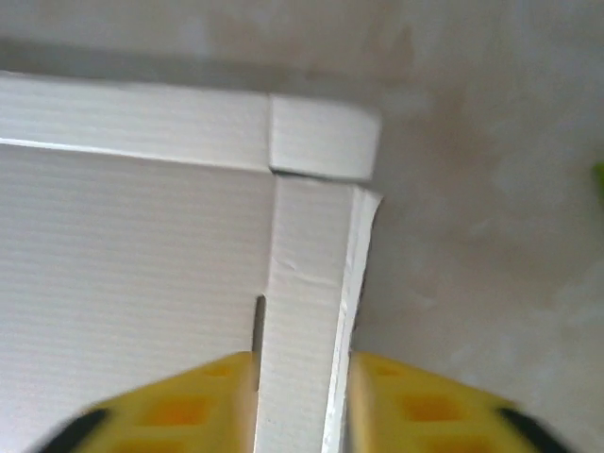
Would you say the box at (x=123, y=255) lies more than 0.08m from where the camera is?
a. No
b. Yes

b. Yes

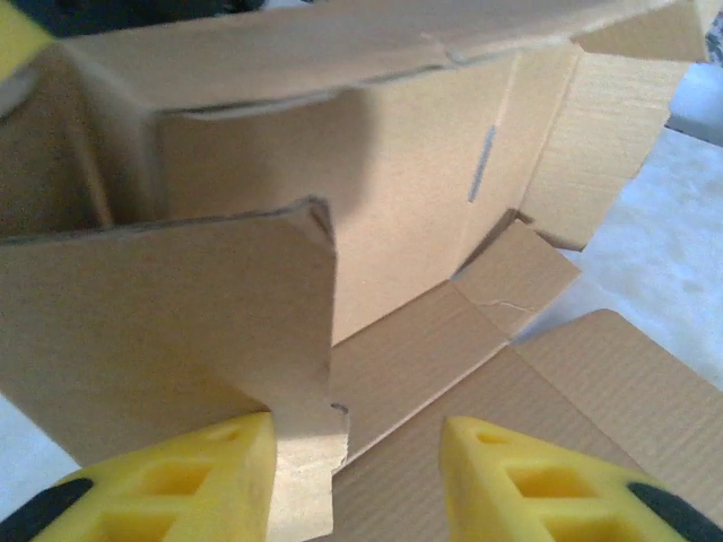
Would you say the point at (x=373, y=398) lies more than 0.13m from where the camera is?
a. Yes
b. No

a. Yes

